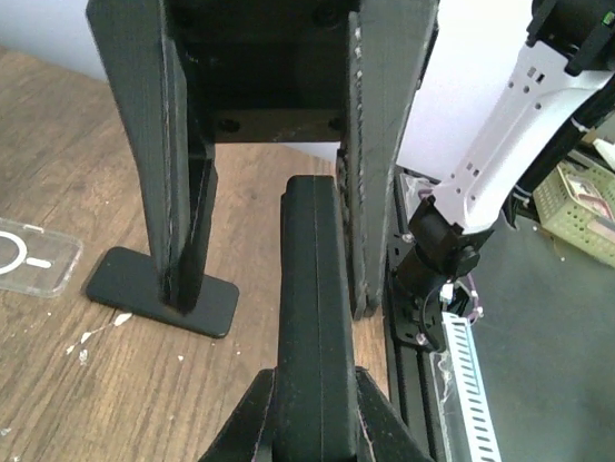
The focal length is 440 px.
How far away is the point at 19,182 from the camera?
50.0 cm

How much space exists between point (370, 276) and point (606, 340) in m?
0.764

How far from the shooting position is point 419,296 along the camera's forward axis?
0.569 metres

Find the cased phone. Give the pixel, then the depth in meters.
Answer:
(316, 322), 0.074 meters

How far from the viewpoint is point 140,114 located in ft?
0.342

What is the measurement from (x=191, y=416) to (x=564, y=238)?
791 millimetres

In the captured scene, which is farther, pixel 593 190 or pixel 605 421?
pixel 593 190

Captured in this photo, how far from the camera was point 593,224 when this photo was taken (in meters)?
0.825

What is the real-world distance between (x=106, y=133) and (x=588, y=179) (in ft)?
3.363

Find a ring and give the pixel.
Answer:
[5, 257]

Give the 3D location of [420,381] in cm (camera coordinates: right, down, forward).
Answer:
(13.3, 17.6, 50.6)

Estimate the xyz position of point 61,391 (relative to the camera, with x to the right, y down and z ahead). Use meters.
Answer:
(-0.206, 0.135, 0.361)

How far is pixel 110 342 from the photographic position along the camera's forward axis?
406 millimetres

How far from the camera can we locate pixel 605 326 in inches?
27.94

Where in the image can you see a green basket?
(599, 204)

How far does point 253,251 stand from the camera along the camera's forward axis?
553 millimetres

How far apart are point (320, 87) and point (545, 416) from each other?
55.6 cm

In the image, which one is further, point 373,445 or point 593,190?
point 593,190

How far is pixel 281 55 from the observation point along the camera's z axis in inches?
5.17

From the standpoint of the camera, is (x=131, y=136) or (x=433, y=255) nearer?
(x=131, y=136)
